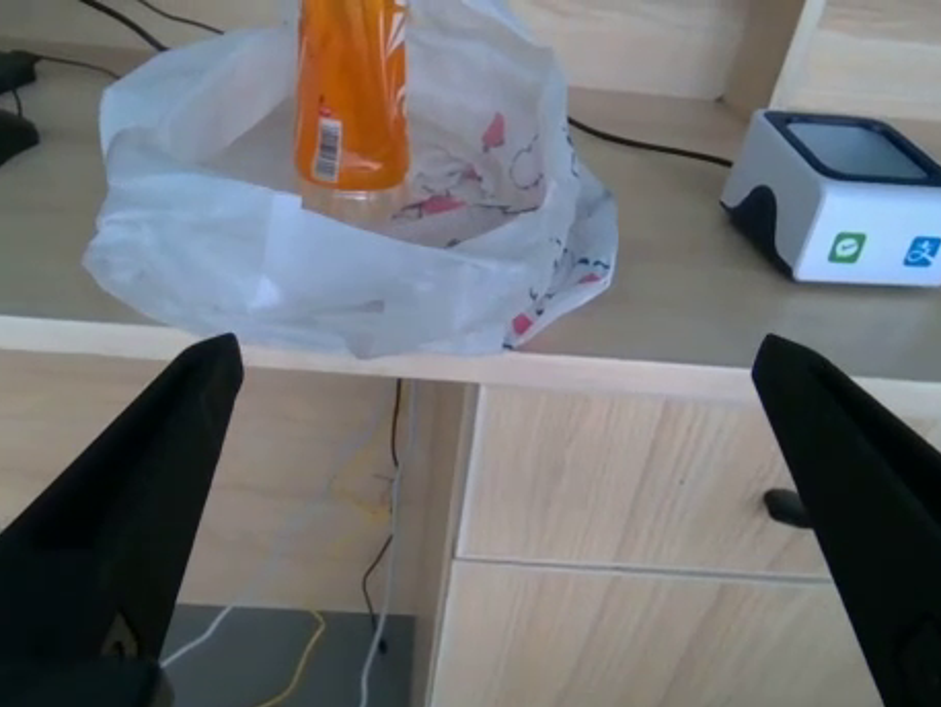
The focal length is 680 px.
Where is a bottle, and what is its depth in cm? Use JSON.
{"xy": [352, 130], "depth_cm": 37.3}
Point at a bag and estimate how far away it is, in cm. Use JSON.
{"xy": [222, 259], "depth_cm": 19.7}
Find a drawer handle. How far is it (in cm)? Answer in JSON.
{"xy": [775, 500], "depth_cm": 36.1}
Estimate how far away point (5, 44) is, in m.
0.651
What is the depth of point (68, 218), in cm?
37.5
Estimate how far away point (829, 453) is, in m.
0.106
